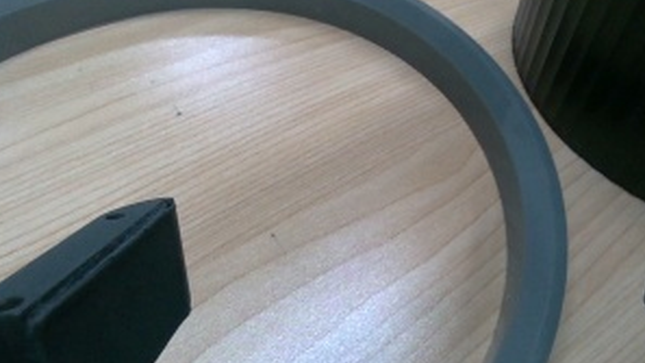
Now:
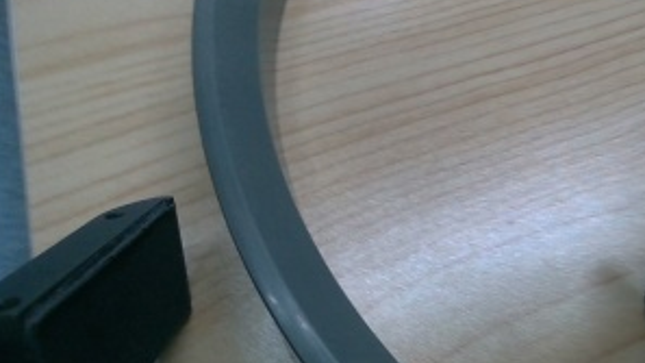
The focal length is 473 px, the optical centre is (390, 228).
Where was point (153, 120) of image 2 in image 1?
out of view
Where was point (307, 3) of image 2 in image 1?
out of view
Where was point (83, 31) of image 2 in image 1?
out of view
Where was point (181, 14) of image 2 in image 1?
out of view
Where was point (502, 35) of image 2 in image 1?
[22, 222]
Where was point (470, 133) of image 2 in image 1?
out of view
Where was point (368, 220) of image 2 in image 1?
out of view
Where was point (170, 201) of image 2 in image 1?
on the gripper
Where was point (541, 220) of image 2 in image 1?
out of view
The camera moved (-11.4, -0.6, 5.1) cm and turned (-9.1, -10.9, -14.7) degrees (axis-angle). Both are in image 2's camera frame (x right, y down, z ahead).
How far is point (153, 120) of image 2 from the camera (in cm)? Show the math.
Same point in image 1: out of view, so can't triangulate
Estimated depth ≈ 11.0 cm
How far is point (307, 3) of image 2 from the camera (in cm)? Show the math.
Same point in image 1: out of view, so can't triangulate
Estimated depth ≈ 12.4 cm
